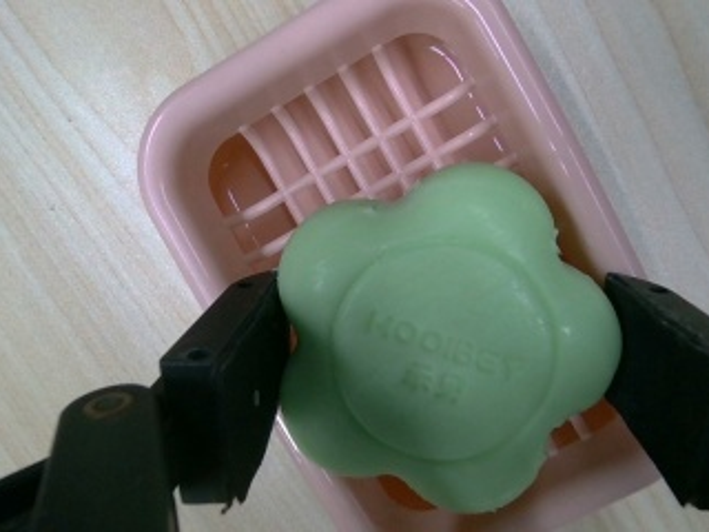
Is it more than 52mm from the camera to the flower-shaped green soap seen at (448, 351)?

Yep

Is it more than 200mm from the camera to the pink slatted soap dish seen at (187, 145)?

Nope

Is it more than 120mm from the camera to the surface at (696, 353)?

Nope

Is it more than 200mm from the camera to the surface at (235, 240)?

Nope

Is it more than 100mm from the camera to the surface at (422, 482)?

Nope

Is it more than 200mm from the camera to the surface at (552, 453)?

Nope

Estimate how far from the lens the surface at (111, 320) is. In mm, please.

147mm

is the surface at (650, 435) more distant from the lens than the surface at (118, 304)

Nope

